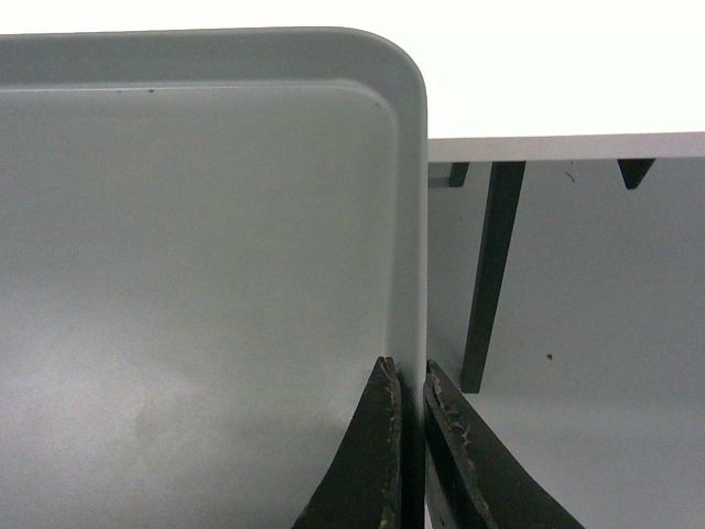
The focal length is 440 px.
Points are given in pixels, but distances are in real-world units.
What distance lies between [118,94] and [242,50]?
0.05 m

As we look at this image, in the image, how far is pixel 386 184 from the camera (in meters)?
0.14

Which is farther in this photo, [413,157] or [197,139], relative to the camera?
[197,139]

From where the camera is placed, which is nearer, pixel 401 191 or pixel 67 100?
pixel 401 191

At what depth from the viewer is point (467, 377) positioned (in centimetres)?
86.3

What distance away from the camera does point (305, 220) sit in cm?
13.2

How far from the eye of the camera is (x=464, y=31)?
12.60 inches

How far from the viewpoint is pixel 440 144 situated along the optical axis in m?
0.27

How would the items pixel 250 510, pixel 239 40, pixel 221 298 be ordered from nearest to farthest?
pixel 250 510
pixel 221 298
pixel 239 40

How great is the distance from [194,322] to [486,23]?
0.32 m

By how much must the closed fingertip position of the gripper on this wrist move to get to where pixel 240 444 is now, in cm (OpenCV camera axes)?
(-3.7, 1.7, 0.1)

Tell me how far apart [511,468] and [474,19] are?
1.133ft

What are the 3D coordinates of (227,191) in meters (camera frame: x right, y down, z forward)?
(-0.042, -0.026, 0.139)

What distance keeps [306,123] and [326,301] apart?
6.9 centimetres

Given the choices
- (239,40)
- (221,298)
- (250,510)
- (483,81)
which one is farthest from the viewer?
(483,81)

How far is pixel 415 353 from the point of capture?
0.304 feet

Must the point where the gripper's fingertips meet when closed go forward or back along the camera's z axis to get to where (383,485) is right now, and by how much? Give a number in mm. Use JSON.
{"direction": "back", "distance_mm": 37}

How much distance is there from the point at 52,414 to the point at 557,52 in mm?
337

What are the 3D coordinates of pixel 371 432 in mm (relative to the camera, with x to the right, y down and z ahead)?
(2, 27, 74)

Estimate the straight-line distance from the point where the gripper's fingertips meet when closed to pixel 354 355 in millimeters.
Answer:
14

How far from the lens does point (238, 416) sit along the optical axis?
10.5cm

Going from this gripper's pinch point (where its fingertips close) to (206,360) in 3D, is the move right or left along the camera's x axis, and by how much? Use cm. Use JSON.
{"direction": "left", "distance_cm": 4.8}

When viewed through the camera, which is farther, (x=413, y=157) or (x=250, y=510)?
(x=413, y=157)

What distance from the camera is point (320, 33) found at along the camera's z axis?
0.14 meters

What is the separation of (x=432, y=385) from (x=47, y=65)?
178 mm

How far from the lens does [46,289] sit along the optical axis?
0.12m

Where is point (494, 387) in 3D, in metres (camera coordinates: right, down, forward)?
(0.272, 0.234, 0.897)
